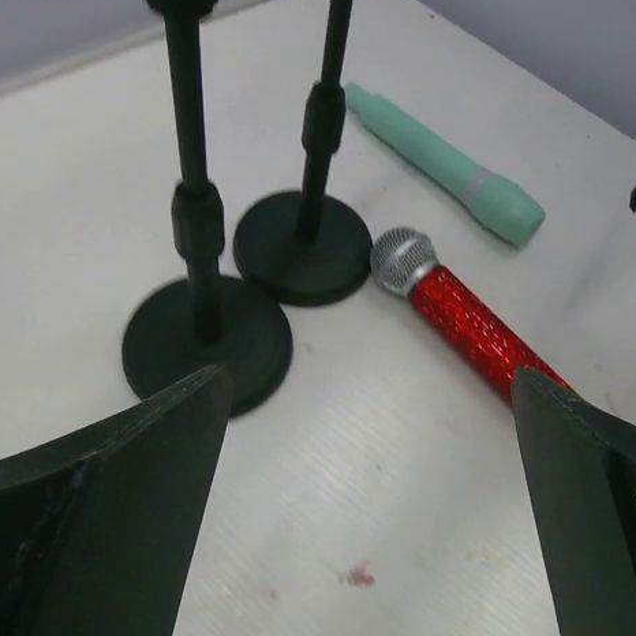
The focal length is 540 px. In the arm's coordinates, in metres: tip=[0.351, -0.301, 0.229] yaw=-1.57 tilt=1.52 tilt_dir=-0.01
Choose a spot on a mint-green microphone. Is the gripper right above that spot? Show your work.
Mint-green microphone: at (502, 206)
Spot straight below the gripper: (313, 554)
Error right in the picture ≈ 0.133 m
Error up in the picture ≈ 0.273 m
Picture right, in the arm's axes = (cos(yaw), sin(yaw)) = (cos(-1.57), sin(-1.57)) = (0.001, -1.000)
Picture up, in the arm's axes = (-sin(yaw), cos(yaw)) = (1.000, 0.001)
Move = error right × picture right + error up × picture up = 0.133 × (0.001, -1.000) + 0.273 × (1.000, 0.001) = (0.273, -0.133) m
New position = tip + move = (0.351, -0.301) + (0.273, -0.133) = (0.624, -0.434) m
Length of the move = √(0.273² + (-0.133)²) = 0.304 m
Lined up (within 0.02 m)? 0.304 ≥ 0.02, so no
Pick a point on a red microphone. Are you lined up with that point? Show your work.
Red microphone: at (406, 264)
Spot straight below the gripper: (313, 554)
Error right in the picture ≈ 0.046 m
Error up in the picture ≈ 0.188 m
Picture right, in the arm's axes = (cos(yaw), sin(yaw)) = (cos(-1.57), sin(-1.57)) = (0.001, -1.000)
Picture up, in the arm's axes = (-sin(yaw), cos(yaw)) = (1.000, 0.001)
Move = error right × picture right + error up × picture up = 0.046 × (0.001, -1.000) + 0.188 × (1.000, 0.001) = (0.188, -0.046) m
New position = tip + move = (0.351, -0.301) + (0.188, -0.046) = (0.539, -0.347) m
Length of the move = √(0.188² + (-0.046)²) = 0.194 m
Lined up (within 0.02 m)? 0.194 ≥ 0.02, so no
